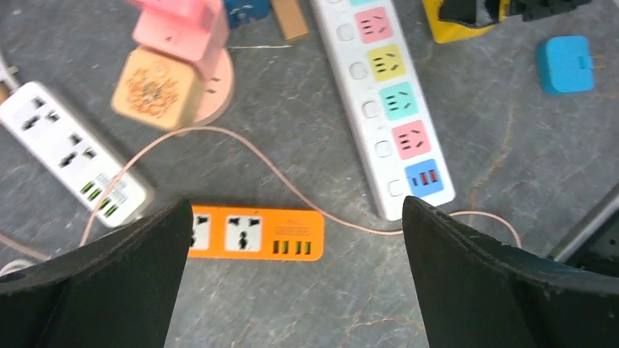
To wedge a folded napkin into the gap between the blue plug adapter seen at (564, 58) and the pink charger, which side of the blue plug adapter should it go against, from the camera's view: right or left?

left

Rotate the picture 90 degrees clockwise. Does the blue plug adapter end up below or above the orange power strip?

below

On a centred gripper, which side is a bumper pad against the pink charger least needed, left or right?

right

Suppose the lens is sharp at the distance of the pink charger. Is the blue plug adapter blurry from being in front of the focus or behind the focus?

behind the focus

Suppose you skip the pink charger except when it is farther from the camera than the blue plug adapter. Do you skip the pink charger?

yes

